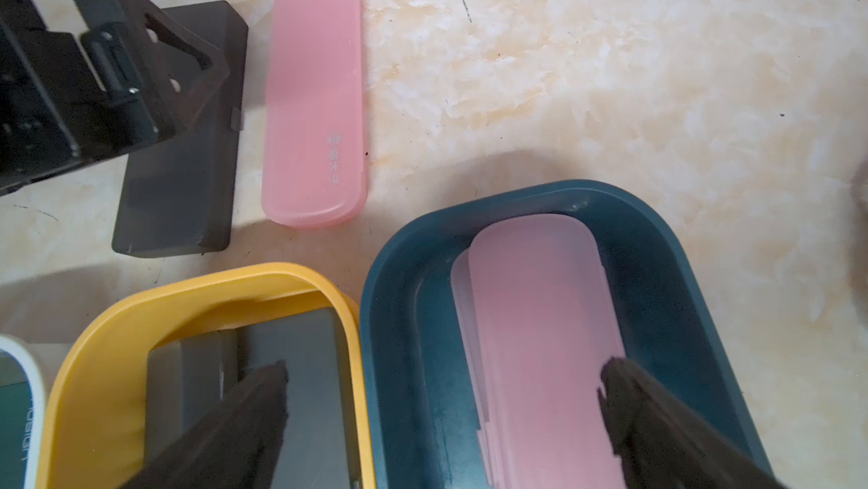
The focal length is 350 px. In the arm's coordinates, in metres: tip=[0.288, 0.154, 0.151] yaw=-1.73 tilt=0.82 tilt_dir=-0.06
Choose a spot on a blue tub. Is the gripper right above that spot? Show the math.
Blue tub: pixel (418, 386)
Spot straight below the gripper: (470, 359)
Gap right in the image ≈ -0.034 m
Gap up in the image ≈ -0.016 m
Image right, in the arm's axes = (cos(yaw), sin(yaw)) = (cos(-1.73), sin(-1.73)) = (-0.159, -0.987)
Image up, in the arm's axes = (-sin(yaw), cos(yaw)) = (0.987, -0.159)
Move = gap right × image right + gap up × image up = -0.034 × (-0.159, -0.987) + (-0.016) × (0.987, -0.159) = (-0.010, 0.036) m
New position = tip + move = (0.288, 0.154) + (-0.010, 0.036) = (0.278, 0.190) m
Length of the move = √((-0.010)² + 0.036²) = 0.037 m
Lined up (within 0.02 m)? 0.037 ≥ 0.02, so no
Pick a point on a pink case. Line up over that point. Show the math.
Pink case: pixel (315, 139)
Spot straight below the gripper: (470, 359)
Gap right in the image ≈ -0.116 m
Gap up in the image ≈ 0.146 m
Image right, in the arm's axes = (cos(yaw), sin(yaw)) = (cos(-1.73), sin(-1.73)) = (-0.159, -0.987)
Image up, in the arm's axes = (-sin(yaw), cos(yaw)) = (0.987, -0.159)
Move = gap right × image right + gap up × image up = -0.116 × (-0.159, -0.987) + 0.146 × (0.987, -0.159) = (0.163, 0.091) m
New position = tip + move = (0.288, 0.154) + (0.163, 0.091) = (0.451, 0.245) m
Length of the move = √(0.163² + 0.091²) = 0.187 m
Already lined up (within 0.02 m)? 0.187 ≥ 0.02, so no
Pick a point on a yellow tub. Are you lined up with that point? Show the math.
Yellow tub: pixel (95, 409)
Spot straight below the gripper: (470, 359)
Gap right in the image ≈ -0.209 m
Gap up in the image ≈ -0.024 m
Image right, in the arm's axes = (cos(yaw), sin(yaw)) = (cos(-1.73), sin(-1.73)) = (-0.159, -0.987)
Image up, in the arm's axes = (-sin(yaw), cos(yaw)) = (0.987, -0.159)
Move = gap right × image right + gap up × image up = -0.209 × (-0.159, -0.987) + (-0.024) × (0.987, -0.159) = (0.010, 0.210) m
New position = tip + move = (0.288, 0.154) + (0.010, 0.210) = (0.298, 0.364) m
Length of the move = √(0.010² + 0.210²) = 0.210 m
Lined up (within 0.02 m)? 0.210 ≥ 0.02, so no
